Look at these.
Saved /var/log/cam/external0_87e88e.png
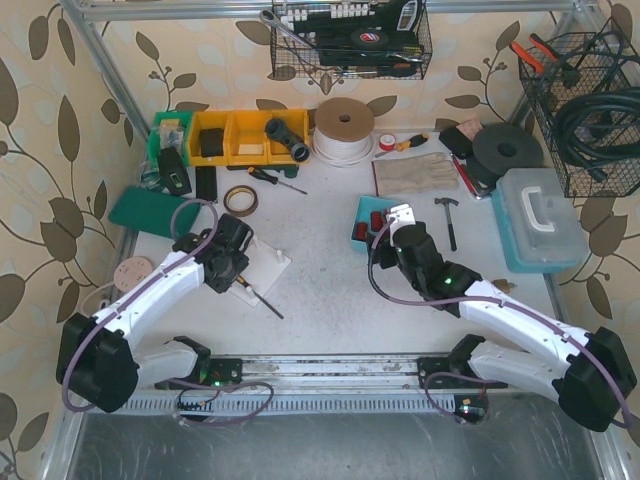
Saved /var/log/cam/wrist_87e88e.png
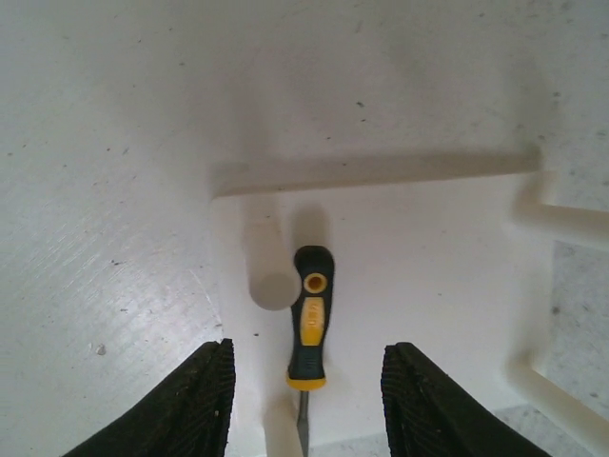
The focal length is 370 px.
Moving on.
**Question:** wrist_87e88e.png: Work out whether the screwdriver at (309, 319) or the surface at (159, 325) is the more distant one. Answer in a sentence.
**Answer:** Between the surface at (159, 325) and the screwdriver at (309, 319), the one that lies farther from the camera is the surface at (159, 325).

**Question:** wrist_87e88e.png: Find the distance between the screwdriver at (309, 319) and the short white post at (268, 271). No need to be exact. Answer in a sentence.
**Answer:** A string stretched from the screwdriver at (309, 319) to the short white post at (268, 271) would measure 48 millimeters.

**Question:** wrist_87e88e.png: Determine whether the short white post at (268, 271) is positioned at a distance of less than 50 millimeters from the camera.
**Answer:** No.

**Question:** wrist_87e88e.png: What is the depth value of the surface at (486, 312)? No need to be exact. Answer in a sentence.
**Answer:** The range from the camera to the surface at (486, 312) is 183 millimeters.

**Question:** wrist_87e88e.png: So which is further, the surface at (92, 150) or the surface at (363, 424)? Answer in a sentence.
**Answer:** Out of the surface at (92, 150) and the surface at (363, 424), the one further from the camera is the surface at (363, 424).

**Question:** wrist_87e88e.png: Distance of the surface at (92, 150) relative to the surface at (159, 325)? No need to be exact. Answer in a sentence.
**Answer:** The surface at (159, 325) and the surface at (92, 150) are 78 millimeters apart.

